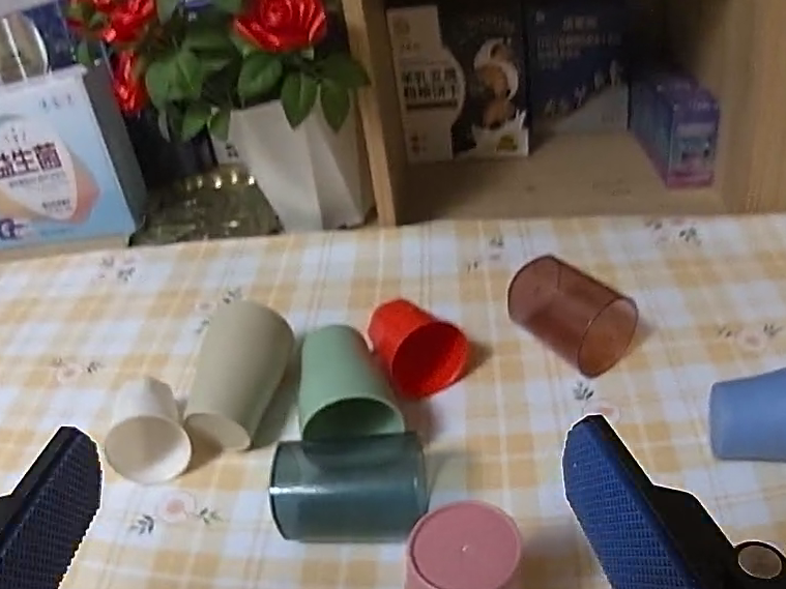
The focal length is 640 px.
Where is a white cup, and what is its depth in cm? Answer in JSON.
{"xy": [148, 432], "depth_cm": 44.8}
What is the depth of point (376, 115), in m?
0.621
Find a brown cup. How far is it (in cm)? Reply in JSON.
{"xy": [573, 313], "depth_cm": 45.3}
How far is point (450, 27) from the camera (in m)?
0.756
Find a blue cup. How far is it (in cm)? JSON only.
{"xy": [785, 411], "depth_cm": 33.4}
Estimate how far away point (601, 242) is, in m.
0.614
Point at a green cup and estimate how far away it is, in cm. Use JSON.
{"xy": [345, 383], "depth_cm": 42.0}
